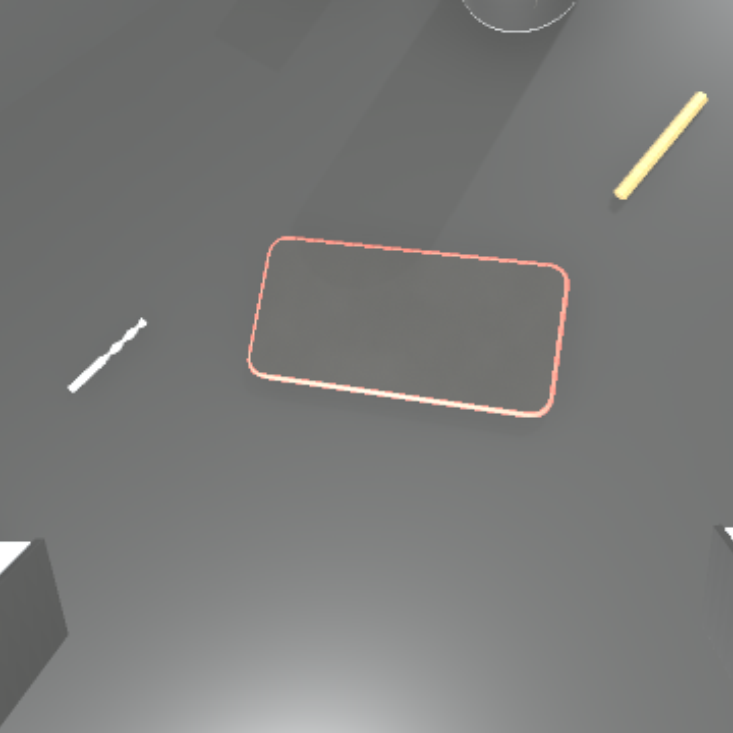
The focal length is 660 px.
- From the fingertips, how far forward (along the gripper axis) is the phone at [412, 324]?
1: 35.8 centimetres
2: 56.4 centimetres
3: 14.4 centimetres
4: 22.7 centimetres
- 4
- Approach-axis distance from fingertips to the drill bit at [104, 359], please.
1: 25.1 centimetres
2: 13.1 centimetres
- 1
- is the driver bit at [660, 145] more right than the gripper fingers
1: No
2: Yes
- 2
- What is the separation between the fingertips and point [369, 717]?
1: 5.8 centimetres
2: 12.0 centimetres
3: 50.4 centimetres
4: 24.5 centimetres
- 4
- Should the hand be moved left or right to match up with the drill bit at [104, 359]?
1: right
2: left
- 2
- Is point [224, 302] positioned to the left or right of the gripper in this frame?
1: right
2: left
- 2
